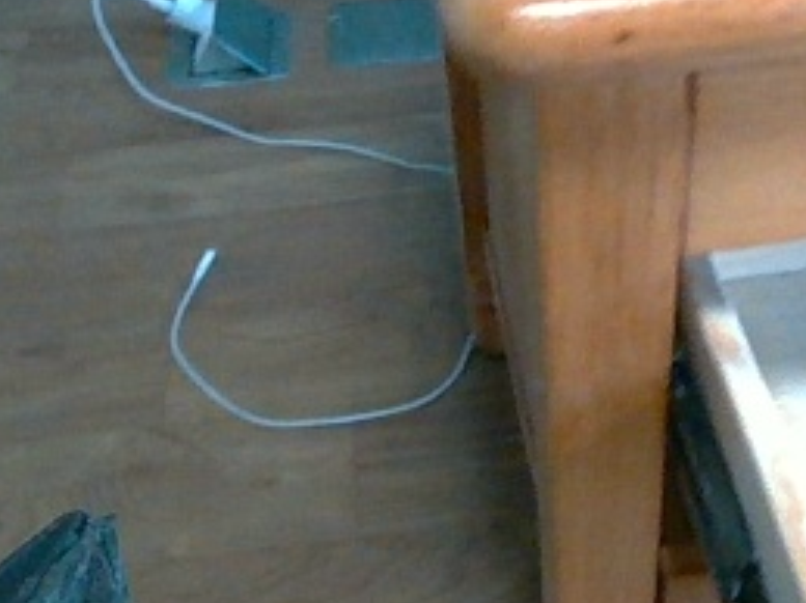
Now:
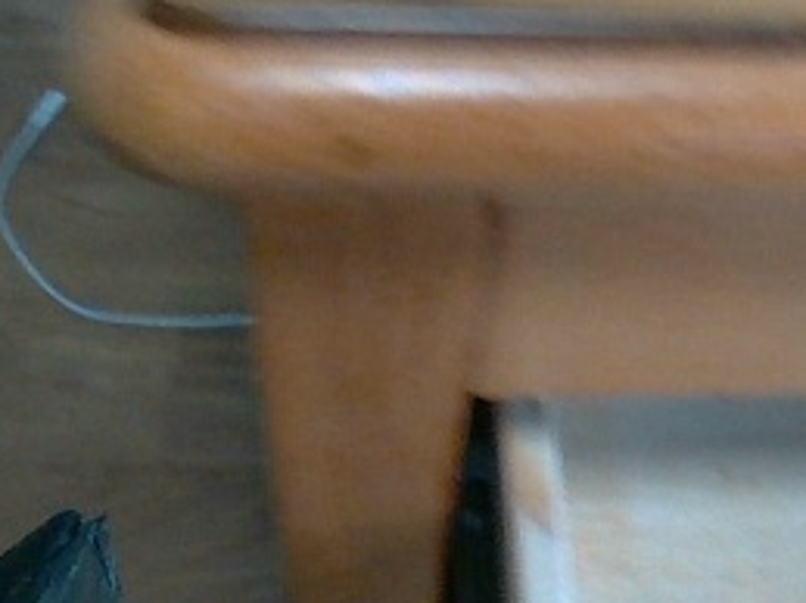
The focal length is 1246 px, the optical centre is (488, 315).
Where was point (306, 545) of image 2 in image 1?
[568, 415]
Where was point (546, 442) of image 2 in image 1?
[730, 302]
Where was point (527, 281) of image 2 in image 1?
[717, 145]
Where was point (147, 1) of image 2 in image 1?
out of view
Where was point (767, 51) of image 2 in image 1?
out of view
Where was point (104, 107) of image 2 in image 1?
[472, 41]
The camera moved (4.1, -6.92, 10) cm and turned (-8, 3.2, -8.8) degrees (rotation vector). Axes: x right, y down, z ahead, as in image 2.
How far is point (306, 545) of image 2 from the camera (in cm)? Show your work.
In image 1: (568, 415)
Lens distortion: small
Corrected for the turn = (568, 415) rotated by (8, -3.2, 8.8) degrees = (496, 247)
Disparity in y = 247 − 545 = -298 px
Pixels from centre = 247 − 315 = -68 px
Depth = (focal length × move down − pixels from centre × move ahead) / disparity = (1246 × (-6.92) − (-68) × 10) / (-298) = (-8622.32 − (-680)) / (-298) = -7942.32 / (-298) = 26.7 cm
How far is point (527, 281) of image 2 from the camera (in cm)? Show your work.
In image 1: (717, 145)
Lens distortion: small
Corrected for the turn = (717, 145) rotated by (8, -3.2, 8.8) degrees = (688, -1)
Disparity in y = -1 − 281 = -282 px
Pixels from centre = -1 − 315 = -316 px
Depth = (focal length × move down − pixels from centre × move ahead) / disparity = (1246 × (-6.92) − (-316) × 10) / (-282) = (-8622.32 − (-3160)) / (-282) = -5462.32 / (-282) = 19.4 cm
